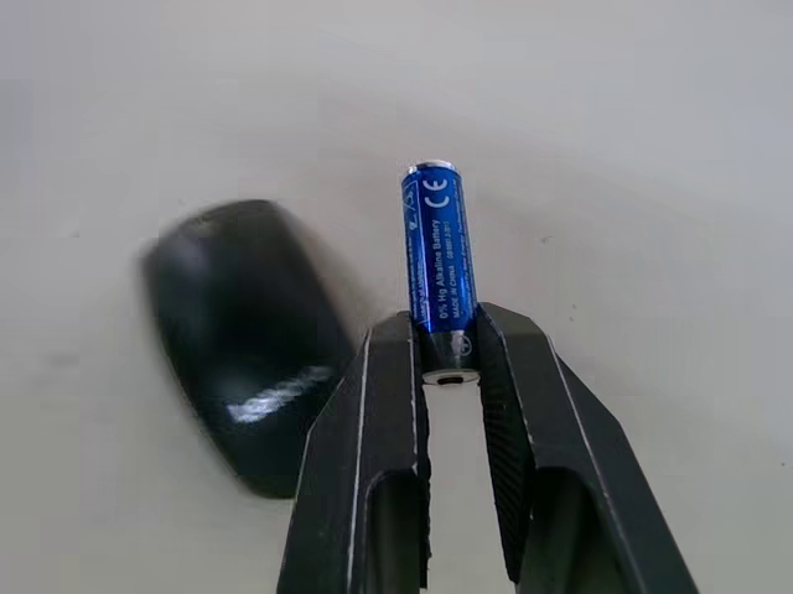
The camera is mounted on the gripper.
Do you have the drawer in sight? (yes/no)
No
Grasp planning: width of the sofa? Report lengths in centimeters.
The camera can't see the sofa from here.
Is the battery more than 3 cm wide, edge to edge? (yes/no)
No
